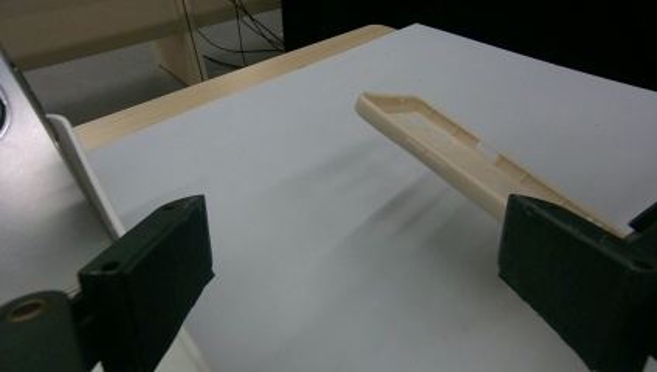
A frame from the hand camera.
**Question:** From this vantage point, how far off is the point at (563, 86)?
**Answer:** 0.444 m

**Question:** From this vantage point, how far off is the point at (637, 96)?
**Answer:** 0.424 m

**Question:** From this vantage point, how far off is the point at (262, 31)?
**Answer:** 1.878 m

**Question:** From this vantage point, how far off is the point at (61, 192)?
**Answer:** 0.207 m

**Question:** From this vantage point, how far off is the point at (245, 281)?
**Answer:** 0.236 m

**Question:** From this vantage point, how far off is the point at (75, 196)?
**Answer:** 0.211 m

